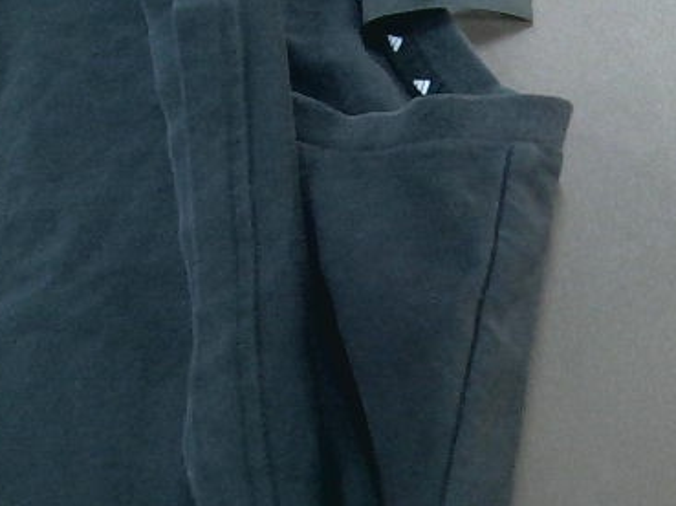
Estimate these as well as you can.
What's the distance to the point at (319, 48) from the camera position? 26.7cm
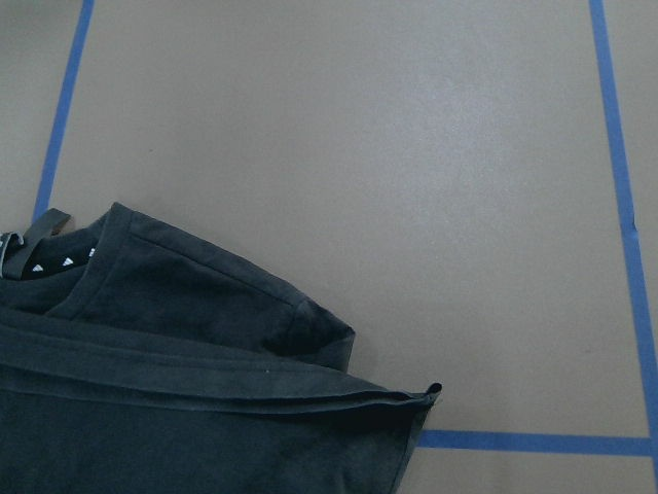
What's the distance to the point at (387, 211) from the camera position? 31.8cm
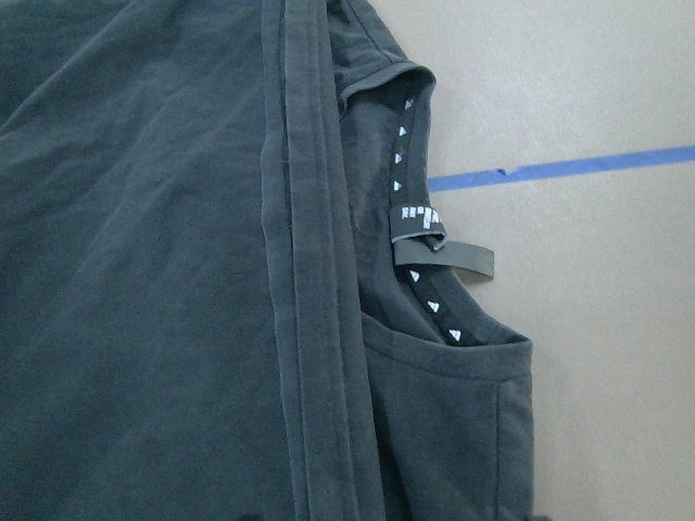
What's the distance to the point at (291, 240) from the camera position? 28.5cm
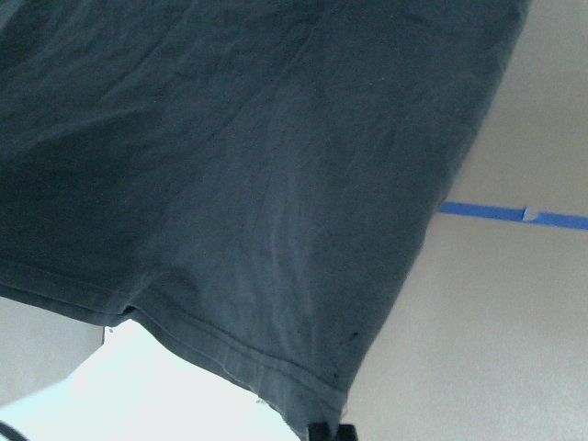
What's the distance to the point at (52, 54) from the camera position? 38.8cm
